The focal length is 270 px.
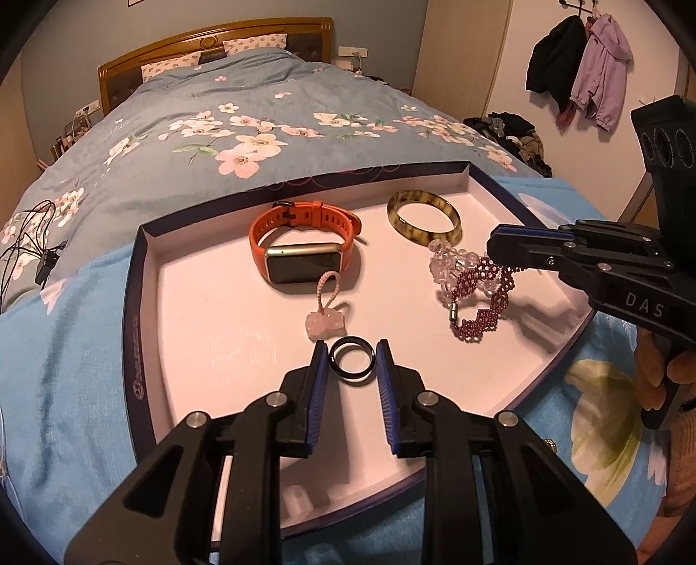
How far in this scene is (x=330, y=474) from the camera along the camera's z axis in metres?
0.10

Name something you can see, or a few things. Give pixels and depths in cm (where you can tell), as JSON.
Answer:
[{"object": "limp purple beaded bracelet", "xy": [479, 300]}, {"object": "tray", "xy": [144, 304], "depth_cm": 12.1}]

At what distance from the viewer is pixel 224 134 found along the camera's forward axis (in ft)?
1.33

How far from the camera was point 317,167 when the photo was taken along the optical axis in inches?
14.96

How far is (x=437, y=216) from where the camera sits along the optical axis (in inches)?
8.54

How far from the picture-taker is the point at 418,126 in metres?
0.65

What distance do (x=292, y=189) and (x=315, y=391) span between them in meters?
0.14

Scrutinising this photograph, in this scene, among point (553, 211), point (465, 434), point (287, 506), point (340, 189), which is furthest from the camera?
point (553, 211)

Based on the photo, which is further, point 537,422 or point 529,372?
point 529,372

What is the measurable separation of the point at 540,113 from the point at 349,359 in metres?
1.84

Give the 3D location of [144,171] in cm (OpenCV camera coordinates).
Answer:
(-33.4, -17.7, 31.1)

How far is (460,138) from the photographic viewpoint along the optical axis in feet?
2.09

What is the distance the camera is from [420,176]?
0.22 metres

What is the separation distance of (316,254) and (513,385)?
138 millimetres

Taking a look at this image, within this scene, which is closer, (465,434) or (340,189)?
(465,434)

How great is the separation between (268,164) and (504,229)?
344 mm

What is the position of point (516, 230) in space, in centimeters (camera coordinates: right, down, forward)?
(9.4, -2.9, 13.0)

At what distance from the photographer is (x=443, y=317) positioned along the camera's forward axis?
0.505 feet
